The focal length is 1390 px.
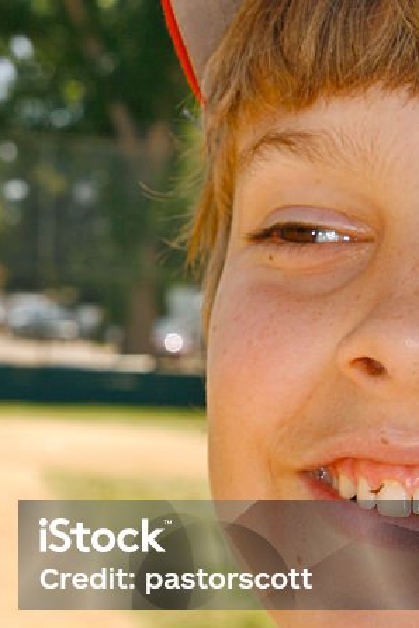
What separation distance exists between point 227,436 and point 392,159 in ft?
0.79

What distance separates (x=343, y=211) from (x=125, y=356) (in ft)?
74.7

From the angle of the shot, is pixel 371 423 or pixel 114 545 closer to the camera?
pixel 371 423

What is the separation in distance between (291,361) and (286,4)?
0.33m

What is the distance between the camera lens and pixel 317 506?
1002 mm

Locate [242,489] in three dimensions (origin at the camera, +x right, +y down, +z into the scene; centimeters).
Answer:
(2, 13, 106)

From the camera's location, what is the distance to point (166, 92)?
85.1 feet

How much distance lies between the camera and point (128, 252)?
884 inches

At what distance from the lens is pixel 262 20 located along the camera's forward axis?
1186 mm

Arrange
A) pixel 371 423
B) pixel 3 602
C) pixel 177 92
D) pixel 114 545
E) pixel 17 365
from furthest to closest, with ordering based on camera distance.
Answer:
pixel 177 92, pixel 17 365, pixel 3 602, pixel 114 545, pixel 371 423

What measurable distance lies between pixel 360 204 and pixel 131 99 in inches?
1000

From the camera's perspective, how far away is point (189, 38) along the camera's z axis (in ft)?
4.32

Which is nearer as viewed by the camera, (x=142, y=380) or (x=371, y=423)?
(x=371, y=423)

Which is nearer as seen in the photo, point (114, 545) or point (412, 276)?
point (412, 276)

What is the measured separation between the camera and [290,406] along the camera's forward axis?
1019 mm

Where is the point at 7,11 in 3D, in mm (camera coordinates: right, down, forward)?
(-4089, -6132, 27918)

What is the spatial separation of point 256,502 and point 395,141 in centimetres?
29

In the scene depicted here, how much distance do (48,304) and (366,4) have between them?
2238 cm

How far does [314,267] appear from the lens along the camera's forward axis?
3.47ft

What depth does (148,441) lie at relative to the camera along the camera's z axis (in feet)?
52.7

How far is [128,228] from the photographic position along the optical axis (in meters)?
22.6

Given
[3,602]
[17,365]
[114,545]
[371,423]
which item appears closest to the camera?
[371,423]

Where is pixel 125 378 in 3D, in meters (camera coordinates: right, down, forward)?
(-1.36, 1.05, 22.44)
